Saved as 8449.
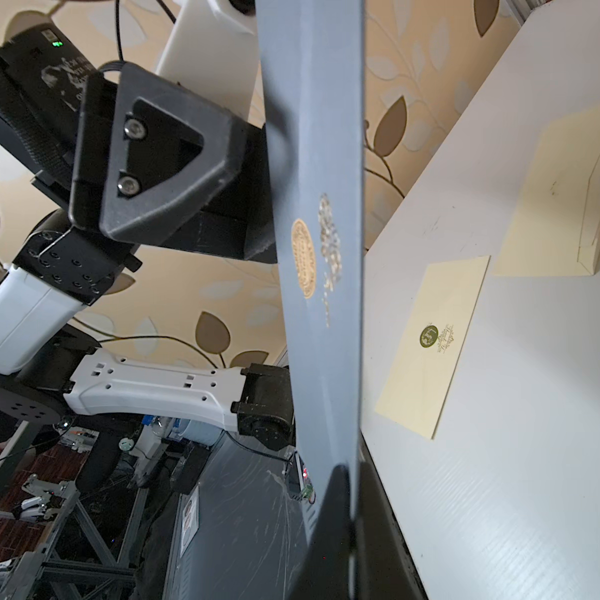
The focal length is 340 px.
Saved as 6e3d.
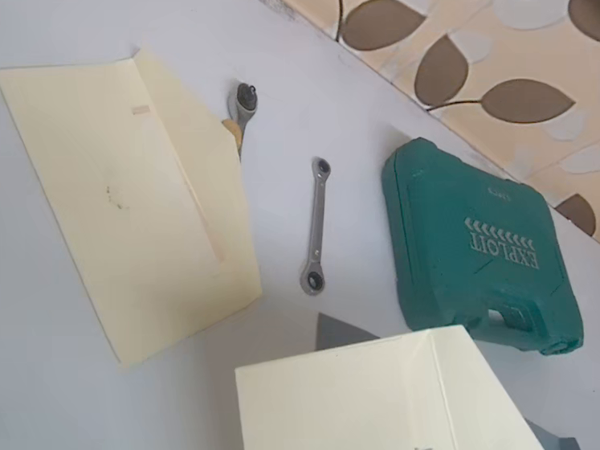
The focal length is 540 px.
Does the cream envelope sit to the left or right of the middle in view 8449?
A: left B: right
B
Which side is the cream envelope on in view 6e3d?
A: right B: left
B
